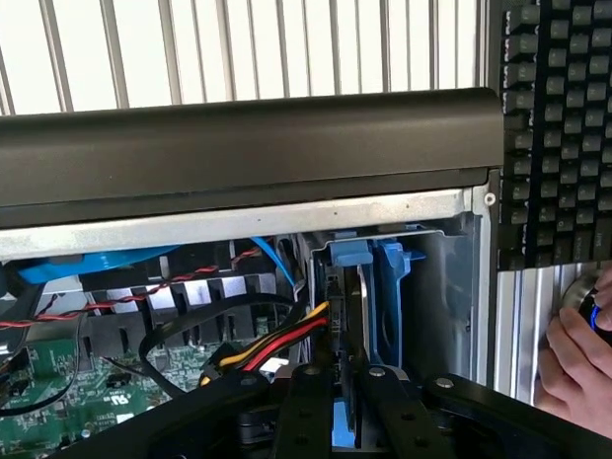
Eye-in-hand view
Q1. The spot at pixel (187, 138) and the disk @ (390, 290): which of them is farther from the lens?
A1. The disk @ (390, 290).

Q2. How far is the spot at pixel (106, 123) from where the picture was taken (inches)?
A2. About 5.2 in.

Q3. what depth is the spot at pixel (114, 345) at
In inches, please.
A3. About 8.7 in.

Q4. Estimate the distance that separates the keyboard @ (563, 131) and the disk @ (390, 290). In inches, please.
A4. About 8.3 in.

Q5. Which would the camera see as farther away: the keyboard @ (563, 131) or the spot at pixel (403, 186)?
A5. The keyboard @ (563, 131).

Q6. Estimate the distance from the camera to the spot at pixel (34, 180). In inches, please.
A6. About 5.1 in.

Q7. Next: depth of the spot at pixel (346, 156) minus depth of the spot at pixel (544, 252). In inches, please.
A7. About -6.7 in.

